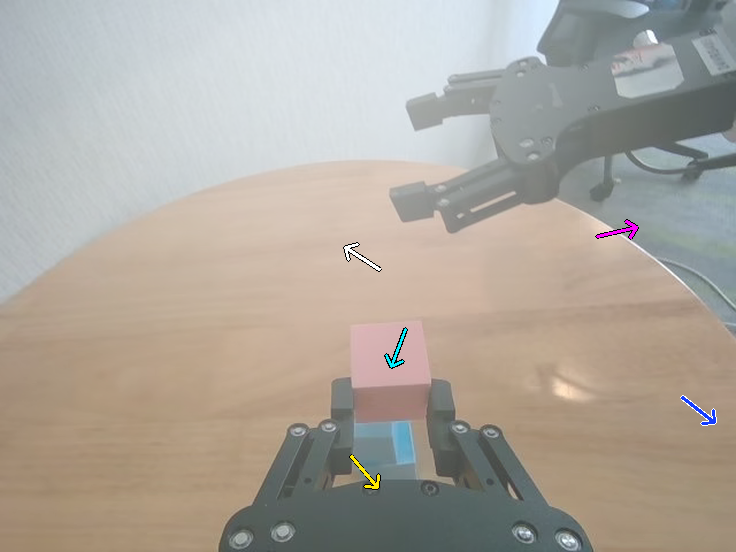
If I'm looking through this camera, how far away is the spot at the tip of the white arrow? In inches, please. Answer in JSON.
{"answer_in": 15.6}

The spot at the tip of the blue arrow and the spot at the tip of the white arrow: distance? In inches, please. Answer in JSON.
{"answer_in": 11.0}

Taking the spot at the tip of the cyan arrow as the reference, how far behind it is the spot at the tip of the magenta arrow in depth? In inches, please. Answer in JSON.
{"answer_in": 49.6}

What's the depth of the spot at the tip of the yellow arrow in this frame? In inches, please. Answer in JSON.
{"answer_in": 4.3}

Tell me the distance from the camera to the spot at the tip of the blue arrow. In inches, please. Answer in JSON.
{"answer_in": 9.8}

